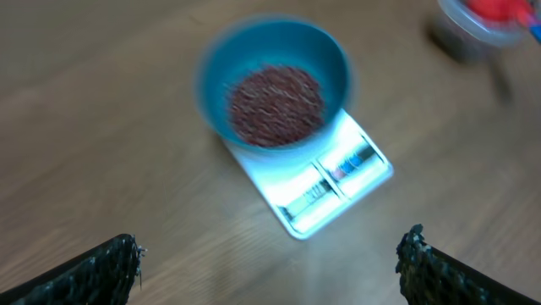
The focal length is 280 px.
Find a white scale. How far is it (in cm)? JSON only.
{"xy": [313, 179], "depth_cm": 33.7}
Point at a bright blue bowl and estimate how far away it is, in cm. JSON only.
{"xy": [269, 41], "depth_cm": 34.6}
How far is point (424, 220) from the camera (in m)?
0.33
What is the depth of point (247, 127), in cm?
33.0
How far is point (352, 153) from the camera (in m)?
0.34
